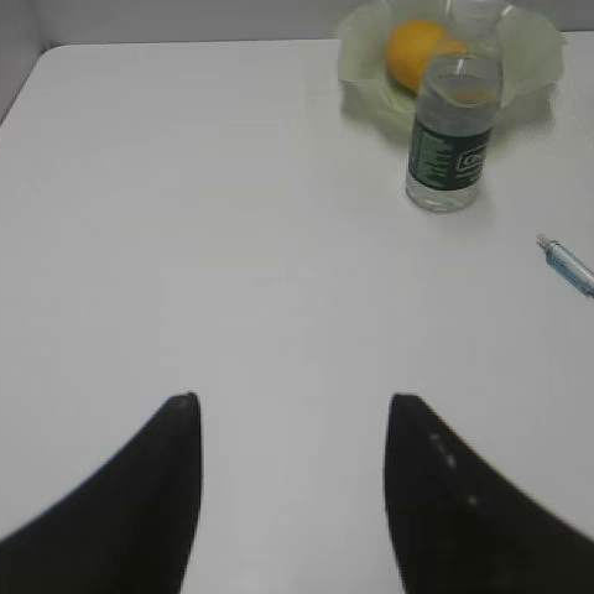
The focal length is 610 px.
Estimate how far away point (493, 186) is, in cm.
51.7
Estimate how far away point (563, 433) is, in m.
0.370
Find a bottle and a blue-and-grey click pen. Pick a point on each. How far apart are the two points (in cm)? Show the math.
Bottle: at (458, 104), depth ≈ 42.7 cm
Blue-and-grey click pen: at (559, 259), depth ≈ 45.2 cm
Gap across the image ≈ 13.5 cm
Depth gap = 45.2 - 42.7 = 2.5 cm
Distance = √(gap across the image² + depth gap²) = √(13.5² + 2.5²) = 13.7 cm
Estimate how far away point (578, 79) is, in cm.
61.3
